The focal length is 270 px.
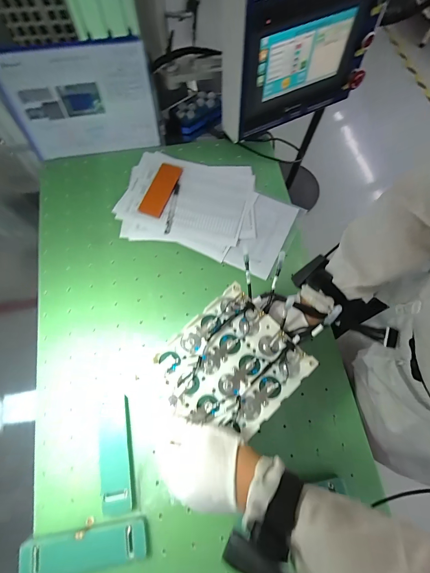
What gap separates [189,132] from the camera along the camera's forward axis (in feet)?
2.41

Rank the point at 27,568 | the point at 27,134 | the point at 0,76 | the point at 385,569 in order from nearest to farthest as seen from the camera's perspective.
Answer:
the point at 385,569 < the point at 27,568 < the point at 0,76 < the point at 27,134

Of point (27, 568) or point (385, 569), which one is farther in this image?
point (27, 568)

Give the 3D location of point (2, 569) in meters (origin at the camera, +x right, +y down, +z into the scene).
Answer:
(-0.651, 0.867, 0.782)

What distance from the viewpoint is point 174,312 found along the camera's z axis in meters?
0.58

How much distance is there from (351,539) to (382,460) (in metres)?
0.41

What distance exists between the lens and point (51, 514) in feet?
1.45

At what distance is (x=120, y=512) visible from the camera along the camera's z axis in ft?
1.47

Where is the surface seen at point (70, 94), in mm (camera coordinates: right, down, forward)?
(-310, -409, 576)

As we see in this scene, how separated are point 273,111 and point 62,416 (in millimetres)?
788

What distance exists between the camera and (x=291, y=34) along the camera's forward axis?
0.52m

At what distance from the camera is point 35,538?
1.387ft

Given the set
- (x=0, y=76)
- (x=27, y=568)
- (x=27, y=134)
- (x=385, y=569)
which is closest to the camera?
(x=385, y=569)

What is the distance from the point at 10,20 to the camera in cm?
67.8

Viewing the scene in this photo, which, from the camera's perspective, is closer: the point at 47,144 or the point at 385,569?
the point at 385,569

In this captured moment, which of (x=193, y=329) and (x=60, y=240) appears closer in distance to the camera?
(x=193, y=329)

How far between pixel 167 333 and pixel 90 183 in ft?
1.39

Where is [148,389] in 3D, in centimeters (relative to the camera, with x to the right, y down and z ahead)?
(-13.2, 20.2, 51.8)

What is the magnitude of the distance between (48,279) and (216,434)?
49.7cm

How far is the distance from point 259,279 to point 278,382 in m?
0.26

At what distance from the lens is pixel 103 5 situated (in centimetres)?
56.2

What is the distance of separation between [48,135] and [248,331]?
643 mm

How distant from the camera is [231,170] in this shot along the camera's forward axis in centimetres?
69.6
